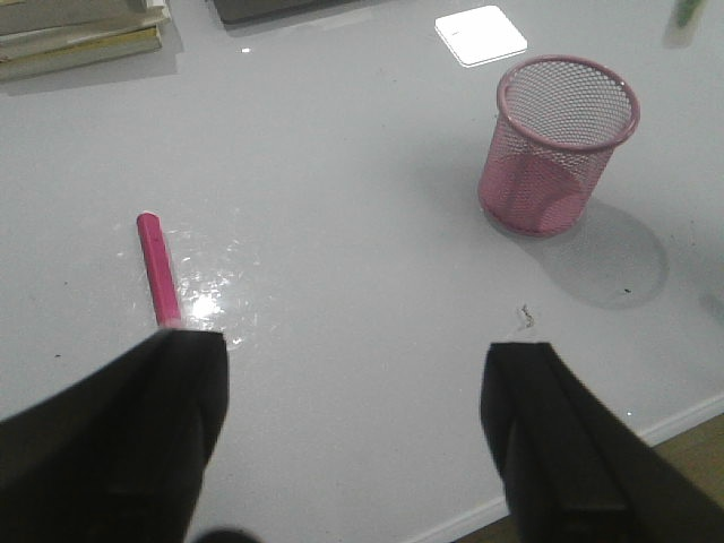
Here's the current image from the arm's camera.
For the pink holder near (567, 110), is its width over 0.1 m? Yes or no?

No.

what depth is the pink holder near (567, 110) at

399 mm.

